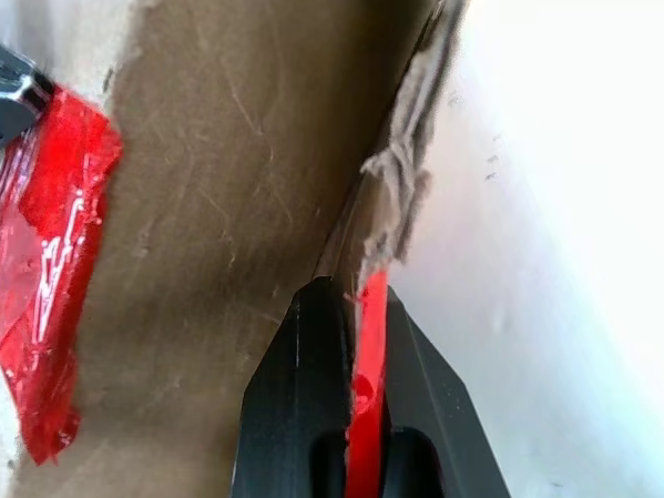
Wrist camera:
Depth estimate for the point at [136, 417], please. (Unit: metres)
approx. 0.082m
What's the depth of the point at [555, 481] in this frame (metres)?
approx. 0.092m
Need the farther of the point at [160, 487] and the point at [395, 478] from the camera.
the point at [160, 487]
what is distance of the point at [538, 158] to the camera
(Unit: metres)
approx. 0.099m
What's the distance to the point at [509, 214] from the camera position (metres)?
approx. 0.102m
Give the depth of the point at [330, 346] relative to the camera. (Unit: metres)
approx. 0.069m
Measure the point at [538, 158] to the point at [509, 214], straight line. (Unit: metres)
approx. 0.014m
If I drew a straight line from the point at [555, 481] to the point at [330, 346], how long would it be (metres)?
approx. 0.063m
